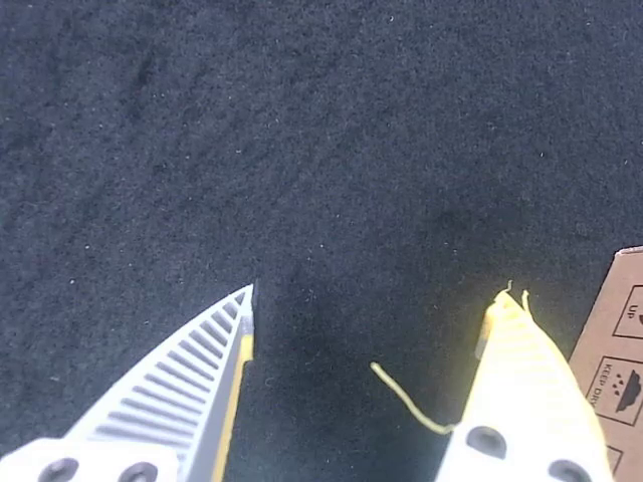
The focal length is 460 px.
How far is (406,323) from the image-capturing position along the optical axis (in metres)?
0.170

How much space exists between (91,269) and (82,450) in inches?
3.42

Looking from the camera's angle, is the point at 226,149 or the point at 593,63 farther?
the point at 593,63

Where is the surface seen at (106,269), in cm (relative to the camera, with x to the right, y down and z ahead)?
(-6.7, 1.1, 15.1)

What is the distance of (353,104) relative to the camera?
0.575ft

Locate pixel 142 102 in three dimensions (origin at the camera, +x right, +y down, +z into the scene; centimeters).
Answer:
(-5.8, -4.6, 15.9)

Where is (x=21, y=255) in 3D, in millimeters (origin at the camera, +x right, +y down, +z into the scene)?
(-92, 7, 147)

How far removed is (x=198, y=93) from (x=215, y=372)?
10.4 cm

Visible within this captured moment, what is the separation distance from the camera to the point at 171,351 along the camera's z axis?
0.105 m

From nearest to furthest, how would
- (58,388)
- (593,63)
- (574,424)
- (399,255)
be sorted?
(574,424) → (58,388) → (399,255) → (593,63)

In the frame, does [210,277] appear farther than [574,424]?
Yes

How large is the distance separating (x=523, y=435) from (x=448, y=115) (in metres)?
0.137

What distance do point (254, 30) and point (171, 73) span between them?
35mm

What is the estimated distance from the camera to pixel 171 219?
0.157 m

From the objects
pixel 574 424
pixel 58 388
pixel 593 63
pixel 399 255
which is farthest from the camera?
pixel 593 63

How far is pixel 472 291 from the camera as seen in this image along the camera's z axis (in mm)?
176

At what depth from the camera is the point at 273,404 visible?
157 millimetres

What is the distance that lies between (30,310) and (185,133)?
7.6 centimetres

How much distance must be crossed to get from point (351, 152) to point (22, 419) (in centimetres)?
14.0

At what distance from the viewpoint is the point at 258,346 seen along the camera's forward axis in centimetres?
15.8

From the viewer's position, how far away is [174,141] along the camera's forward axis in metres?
0.160

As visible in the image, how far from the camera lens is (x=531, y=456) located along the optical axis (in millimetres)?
69
